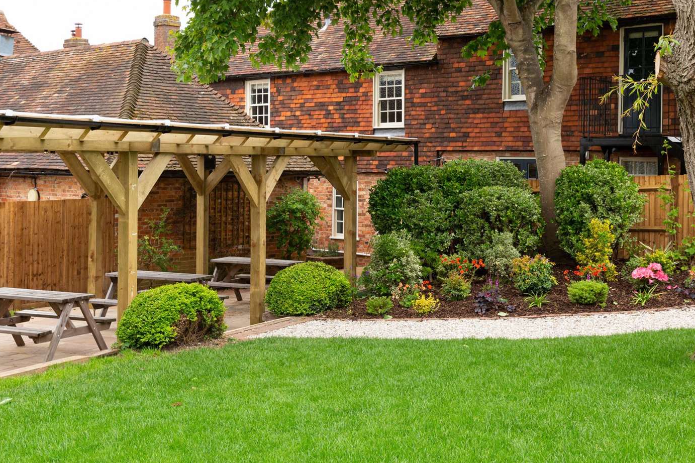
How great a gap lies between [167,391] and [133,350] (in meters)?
2.23

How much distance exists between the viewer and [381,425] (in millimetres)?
6258

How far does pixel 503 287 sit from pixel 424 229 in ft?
6.20

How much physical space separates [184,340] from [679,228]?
9481 mm

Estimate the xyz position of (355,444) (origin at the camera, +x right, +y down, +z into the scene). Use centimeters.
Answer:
(6, 149, 582)

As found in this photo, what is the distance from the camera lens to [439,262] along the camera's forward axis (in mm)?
13813

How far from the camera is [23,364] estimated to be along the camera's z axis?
388 inches

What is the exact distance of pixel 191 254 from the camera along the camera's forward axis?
56.1 feet

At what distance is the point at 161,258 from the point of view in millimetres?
15793

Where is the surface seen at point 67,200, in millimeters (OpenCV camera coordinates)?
(-5096, -571, 15037)

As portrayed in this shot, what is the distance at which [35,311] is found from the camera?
1080 centimetres

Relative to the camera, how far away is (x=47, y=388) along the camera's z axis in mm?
7647

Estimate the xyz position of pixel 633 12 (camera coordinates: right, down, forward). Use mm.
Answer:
(6224, -4757, 18113)

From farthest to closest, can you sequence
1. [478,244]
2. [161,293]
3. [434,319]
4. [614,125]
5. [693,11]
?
[614,125] > [478,244] > [434,319] > [161,293] > [693,11]

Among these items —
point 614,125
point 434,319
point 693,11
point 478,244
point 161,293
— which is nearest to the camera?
point 693,11

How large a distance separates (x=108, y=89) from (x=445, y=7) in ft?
24.6

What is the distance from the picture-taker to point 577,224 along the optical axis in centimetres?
1400

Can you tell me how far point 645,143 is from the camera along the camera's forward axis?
58.7ft

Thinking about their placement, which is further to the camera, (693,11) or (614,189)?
(614,189)

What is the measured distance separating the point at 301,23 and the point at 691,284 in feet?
29.2

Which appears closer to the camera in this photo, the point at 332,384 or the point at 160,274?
the point at 332,384

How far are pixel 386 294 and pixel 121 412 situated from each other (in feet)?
22.2
